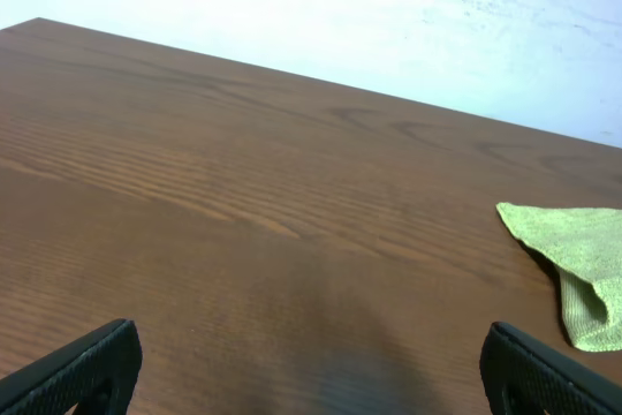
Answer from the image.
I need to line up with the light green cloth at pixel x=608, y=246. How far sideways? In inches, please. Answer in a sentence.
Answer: The arm's lateral step to align the jaws with the light green cloth at pixel x=608, y=246 is 12.4 inches right.
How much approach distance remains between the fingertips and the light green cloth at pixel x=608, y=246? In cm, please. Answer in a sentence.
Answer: In the pointing direction, the distance still to close between the jaws and the light green cloth at pixel x=608, y=246 is 26.0 centimetres.
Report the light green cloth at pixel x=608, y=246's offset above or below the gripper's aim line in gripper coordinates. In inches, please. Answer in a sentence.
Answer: For the arm to point straight at the light green cloth at pixel x=608, y=246, its up/down shift in the gripper's frame is 5.2 inches down.
